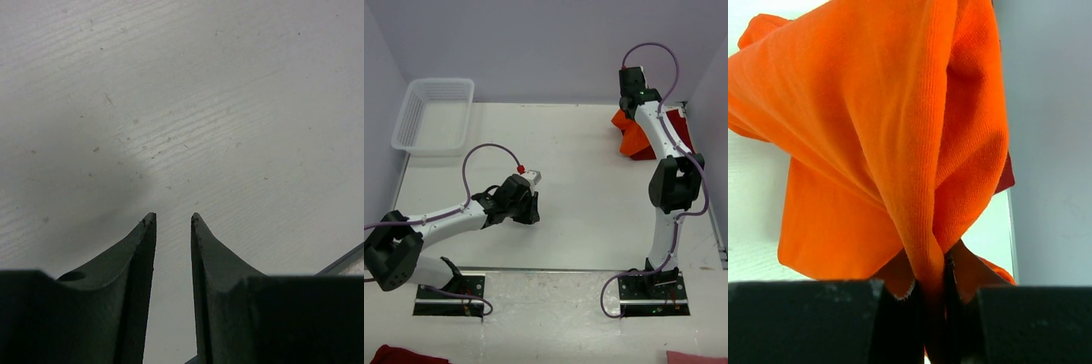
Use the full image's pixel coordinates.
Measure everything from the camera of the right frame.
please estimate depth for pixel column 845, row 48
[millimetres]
116 mm.

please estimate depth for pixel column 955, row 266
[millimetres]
91 mm.

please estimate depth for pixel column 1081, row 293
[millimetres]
31 mm.

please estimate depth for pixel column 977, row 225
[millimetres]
397 mm.

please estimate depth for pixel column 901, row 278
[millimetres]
83 mm.

